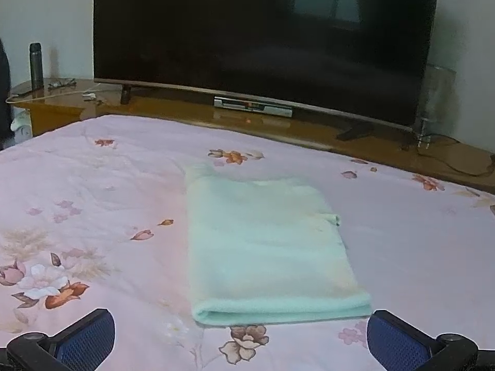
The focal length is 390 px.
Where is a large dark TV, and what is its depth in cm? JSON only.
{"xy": [267, 13], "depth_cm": 106.5}
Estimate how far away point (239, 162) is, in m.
0.673
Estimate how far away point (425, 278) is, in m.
0.429
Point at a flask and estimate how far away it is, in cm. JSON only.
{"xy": [35, 64], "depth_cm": 151.2}
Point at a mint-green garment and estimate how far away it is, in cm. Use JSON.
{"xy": [267, 251], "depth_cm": 41.8}
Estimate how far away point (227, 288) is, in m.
0.368
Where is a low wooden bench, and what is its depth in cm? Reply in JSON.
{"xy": [423, 158], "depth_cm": 104.9}
